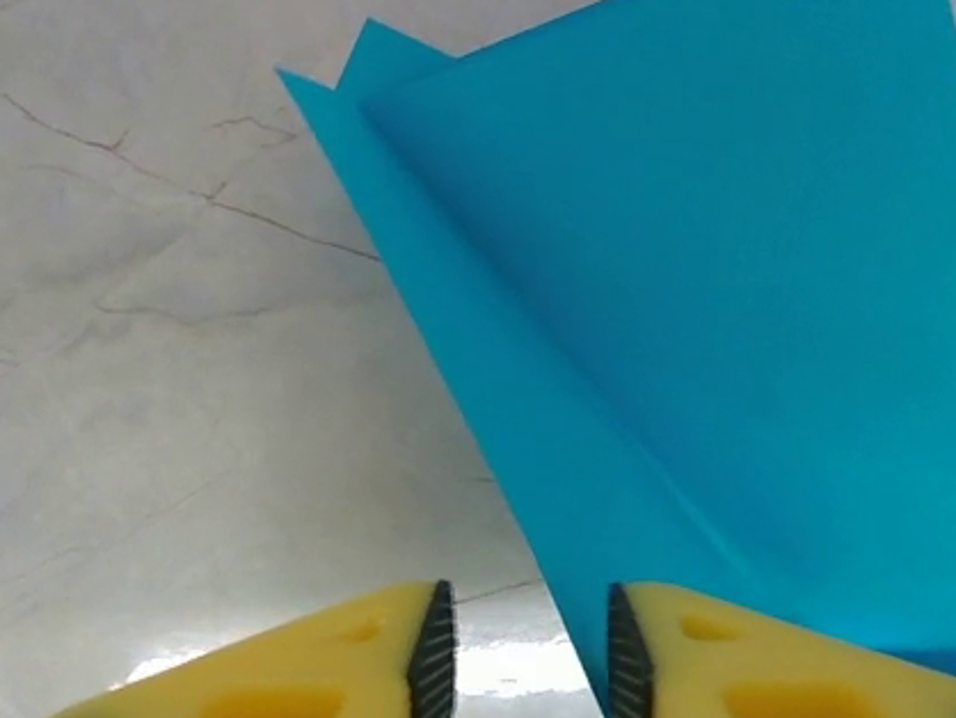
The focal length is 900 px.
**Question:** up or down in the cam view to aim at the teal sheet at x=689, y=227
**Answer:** up

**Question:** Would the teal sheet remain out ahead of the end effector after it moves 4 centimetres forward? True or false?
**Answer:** true

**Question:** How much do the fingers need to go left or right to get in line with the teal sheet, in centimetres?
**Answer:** right 2.4 centimetres

